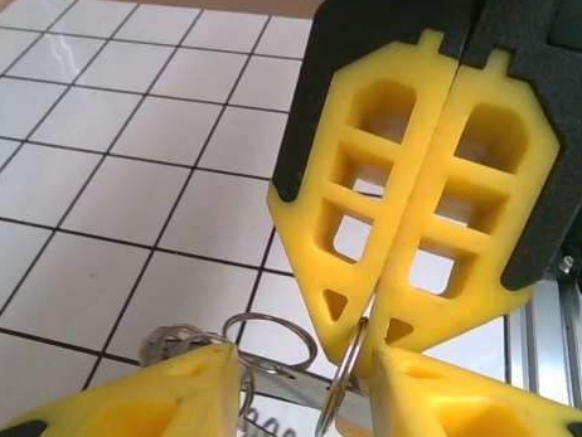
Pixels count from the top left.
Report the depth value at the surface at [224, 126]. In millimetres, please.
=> 540 millimetres
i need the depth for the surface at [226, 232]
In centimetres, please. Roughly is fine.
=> 45 centimetres
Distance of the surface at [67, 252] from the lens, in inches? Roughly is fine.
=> 18 inches
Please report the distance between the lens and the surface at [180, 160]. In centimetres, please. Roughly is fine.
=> 51 centimetres
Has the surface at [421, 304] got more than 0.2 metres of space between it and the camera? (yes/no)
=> No
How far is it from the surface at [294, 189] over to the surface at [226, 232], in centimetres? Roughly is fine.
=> 36 centimetres
